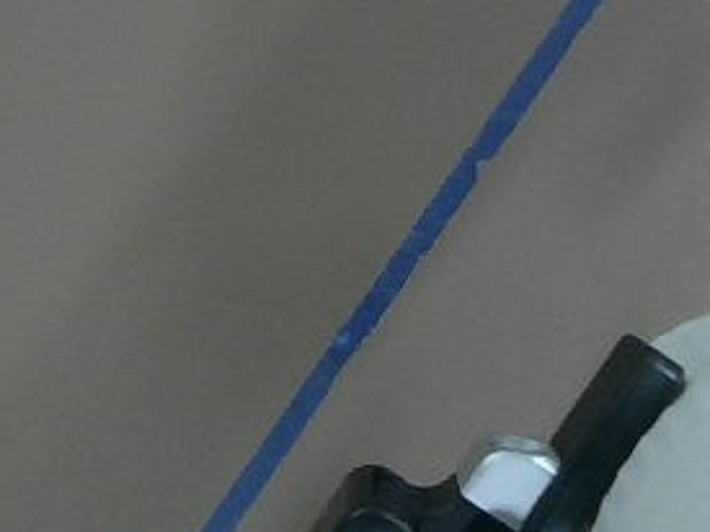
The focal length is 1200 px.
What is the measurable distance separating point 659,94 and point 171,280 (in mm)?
188

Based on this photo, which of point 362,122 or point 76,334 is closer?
point 362,122

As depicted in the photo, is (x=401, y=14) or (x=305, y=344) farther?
(x=305, y=344)

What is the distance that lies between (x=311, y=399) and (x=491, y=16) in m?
0.154

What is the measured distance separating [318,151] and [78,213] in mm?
89

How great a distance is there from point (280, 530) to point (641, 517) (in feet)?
0.961

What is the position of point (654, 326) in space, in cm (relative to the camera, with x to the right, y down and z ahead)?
(10.9, 2.3, 43.2)

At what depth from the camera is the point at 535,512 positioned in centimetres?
20.5

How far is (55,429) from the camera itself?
46.5 centimetres

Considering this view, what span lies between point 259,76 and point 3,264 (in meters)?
0.115

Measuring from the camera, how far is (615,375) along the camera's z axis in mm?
206

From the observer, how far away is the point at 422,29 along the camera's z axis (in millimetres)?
419

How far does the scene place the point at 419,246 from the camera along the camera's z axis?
1.430 ft

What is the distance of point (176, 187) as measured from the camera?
0.441 m

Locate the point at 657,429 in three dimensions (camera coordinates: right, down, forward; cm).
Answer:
(5.1, 2.8, 20.0)

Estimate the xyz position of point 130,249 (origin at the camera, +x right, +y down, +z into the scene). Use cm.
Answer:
(-8.0, -0.7, 44.8)

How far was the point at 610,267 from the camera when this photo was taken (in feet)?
1.410

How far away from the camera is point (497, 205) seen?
42.9cm

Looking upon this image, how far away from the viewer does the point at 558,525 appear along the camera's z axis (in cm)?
20.4

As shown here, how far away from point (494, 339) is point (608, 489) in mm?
237

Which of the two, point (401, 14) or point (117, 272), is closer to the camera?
point (401, 14)
